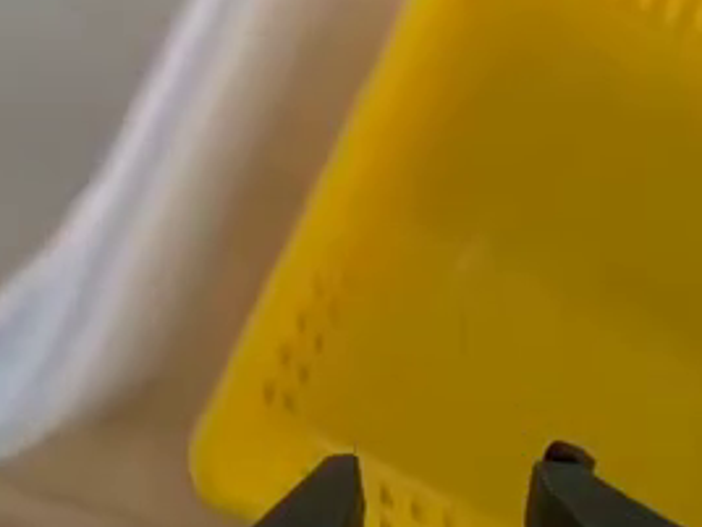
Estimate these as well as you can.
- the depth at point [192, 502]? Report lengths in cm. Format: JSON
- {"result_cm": 34.7}
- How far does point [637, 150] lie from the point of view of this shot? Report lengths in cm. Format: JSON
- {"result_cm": 37.4}
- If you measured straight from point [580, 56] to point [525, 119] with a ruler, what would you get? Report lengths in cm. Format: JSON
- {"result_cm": 3.9}
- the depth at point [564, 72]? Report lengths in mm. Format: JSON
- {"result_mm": 379}
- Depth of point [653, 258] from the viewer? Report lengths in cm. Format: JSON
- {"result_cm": 36.4}
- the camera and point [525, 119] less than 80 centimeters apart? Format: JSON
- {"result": true}
